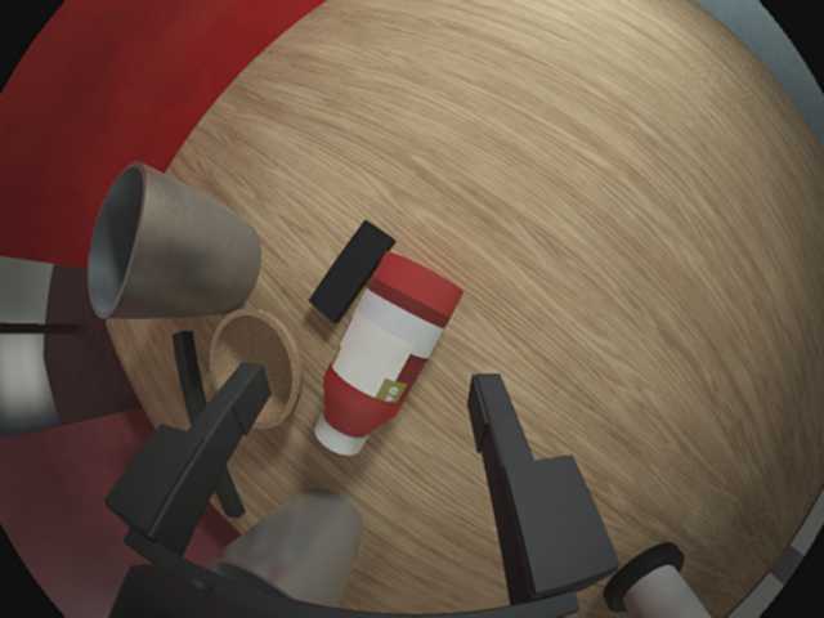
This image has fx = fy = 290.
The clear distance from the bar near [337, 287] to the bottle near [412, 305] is 11 mm.
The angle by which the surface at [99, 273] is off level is 90°.
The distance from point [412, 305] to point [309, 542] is 147 mm.
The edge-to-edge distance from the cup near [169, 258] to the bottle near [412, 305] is 90 mm.
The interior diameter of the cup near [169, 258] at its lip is 85 mm.
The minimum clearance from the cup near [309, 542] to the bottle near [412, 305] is 56 mm.
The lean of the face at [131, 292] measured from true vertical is 0°.
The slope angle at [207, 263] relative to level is 88°.
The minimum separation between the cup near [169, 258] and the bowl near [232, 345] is 9 mm.
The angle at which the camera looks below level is 81°.
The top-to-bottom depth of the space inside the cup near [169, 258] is 103 mm.
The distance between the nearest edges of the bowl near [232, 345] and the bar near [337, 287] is 22 mm.
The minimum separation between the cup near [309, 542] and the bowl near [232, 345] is 56 mm.
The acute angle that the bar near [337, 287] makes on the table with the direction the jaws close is 55°.
